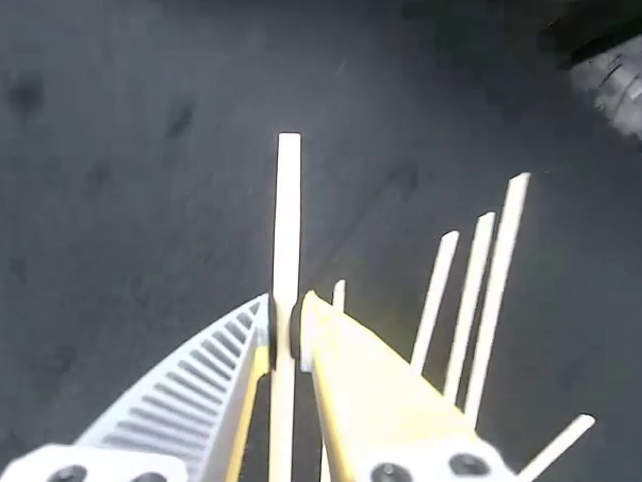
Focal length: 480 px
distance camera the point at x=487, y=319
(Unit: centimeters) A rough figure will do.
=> It's 28cm away.
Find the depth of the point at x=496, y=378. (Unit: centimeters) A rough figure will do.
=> About 28cm from the camera.
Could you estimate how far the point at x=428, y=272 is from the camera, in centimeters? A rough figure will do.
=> Somewhere near 27cm.
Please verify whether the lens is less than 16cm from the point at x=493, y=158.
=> No.
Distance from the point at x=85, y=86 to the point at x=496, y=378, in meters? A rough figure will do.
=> Straight line: 0.26m.
